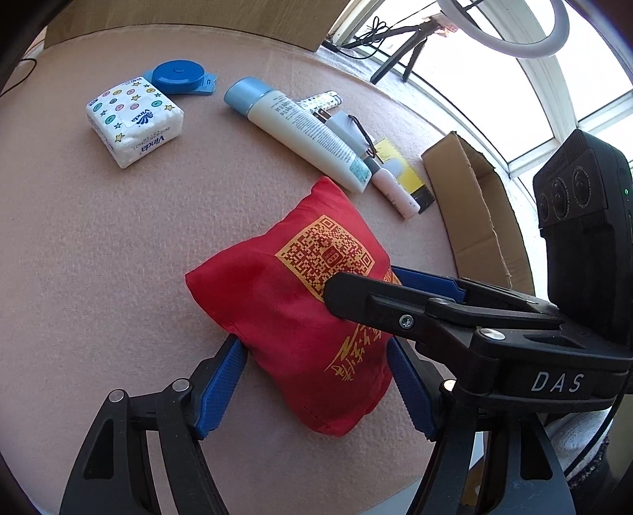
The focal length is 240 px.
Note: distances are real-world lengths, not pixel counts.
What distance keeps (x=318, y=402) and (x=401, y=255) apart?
0.500 feet

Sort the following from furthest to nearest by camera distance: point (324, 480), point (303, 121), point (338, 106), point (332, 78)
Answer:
point (332, 78) → point (338, 106) → point (303, 121) → point (324, 480)

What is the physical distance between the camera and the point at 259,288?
0.099 metres

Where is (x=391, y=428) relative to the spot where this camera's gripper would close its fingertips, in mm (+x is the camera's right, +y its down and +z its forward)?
(58, 89, 26)

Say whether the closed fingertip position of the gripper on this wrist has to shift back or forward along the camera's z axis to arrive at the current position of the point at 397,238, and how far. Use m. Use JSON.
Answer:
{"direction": "forward", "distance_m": 0.085}

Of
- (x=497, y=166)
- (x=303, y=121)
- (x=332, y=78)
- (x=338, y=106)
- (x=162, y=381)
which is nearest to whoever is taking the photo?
(x=162, y=381)

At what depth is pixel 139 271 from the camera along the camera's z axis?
4.33 inches

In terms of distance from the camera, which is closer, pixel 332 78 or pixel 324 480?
pixel 324 480

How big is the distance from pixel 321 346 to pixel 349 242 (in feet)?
0.162

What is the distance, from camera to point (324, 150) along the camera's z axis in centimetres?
17.1

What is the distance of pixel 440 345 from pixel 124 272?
0.501ft

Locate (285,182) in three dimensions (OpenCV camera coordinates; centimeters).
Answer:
(-2.4, -6.6, 17.3)

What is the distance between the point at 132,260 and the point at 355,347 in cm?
12.8

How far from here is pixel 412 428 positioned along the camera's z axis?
166 millimetres

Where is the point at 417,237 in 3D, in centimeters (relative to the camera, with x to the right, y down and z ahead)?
(10.2, -3.4, 23.2)

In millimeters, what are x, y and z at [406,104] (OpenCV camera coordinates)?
(168, -313, 361)

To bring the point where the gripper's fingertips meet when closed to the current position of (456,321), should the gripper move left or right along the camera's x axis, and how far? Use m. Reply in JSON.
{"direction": "right", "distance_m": 0.043}

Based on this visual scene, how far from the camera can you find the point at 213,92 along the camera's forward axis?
0.541 feet

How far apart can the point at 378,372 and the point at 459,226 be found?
0.217 metres

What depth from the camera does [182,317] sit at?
116 millimetres

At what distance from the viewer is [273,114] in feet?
0.511

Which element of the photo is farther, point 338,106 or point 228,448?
point 338,106

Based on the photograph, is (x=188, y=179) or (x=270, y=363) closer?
(x=270, y=363)

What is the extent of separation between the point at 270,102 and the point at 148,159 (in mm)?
101

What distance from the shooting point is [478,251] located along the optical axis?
8.84 inches

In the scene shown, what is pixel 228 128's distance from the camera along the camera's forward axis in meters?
0.163

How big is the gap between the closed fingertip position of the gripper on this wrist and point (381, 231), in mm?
117
